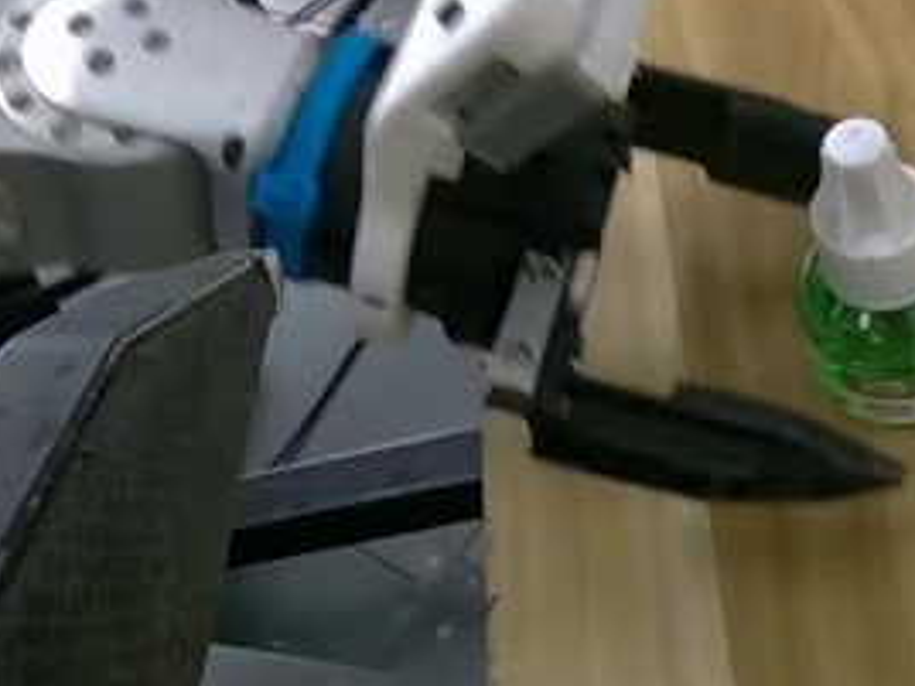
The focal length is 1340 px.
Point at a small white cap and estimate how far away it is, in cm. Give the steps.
Location: (875, 213)
Endpoints: (847, 120), (897, 304)
Size in pixels = √((897 − 847)² + (304 − 120)²) = 191 px
Physical size ≈ 4.1 cm
Distance from the camera = focal length × physical size ÷ size in pixels = 1340 × 4.1 ÷ 191 = 28.8 cm
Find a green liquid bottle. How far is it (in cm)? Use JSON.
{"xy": [896, 284], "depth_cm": 27.7}
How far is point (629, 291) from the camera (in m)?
0.358
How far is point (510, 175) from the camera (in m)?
0.264
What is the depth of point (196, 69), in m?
0.284
